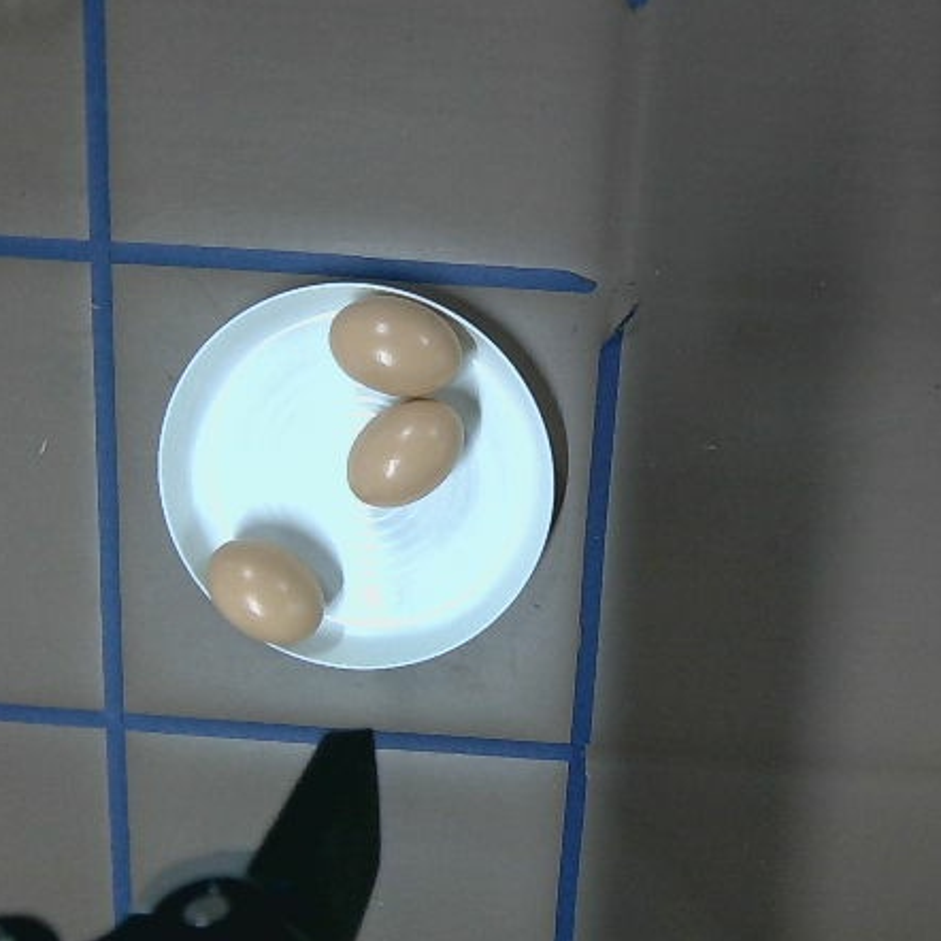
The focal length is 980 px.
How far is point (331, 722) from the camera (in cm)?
49.2
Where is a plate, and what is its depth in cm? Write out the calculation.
Position in the image: (454, 565)
Edge pixels: (196, 352), (519, 592)
Apparent size = sqrt((519 - 196)^2 + (592 - 352)^2) = 402 px
True size: about 18.2 cm
Depth = focal length * true size / apparent size = 980 * 18.2 / 402 = 44.4 cm
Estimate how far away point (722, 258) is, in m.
0.44
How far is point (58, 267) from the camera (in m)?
0.45
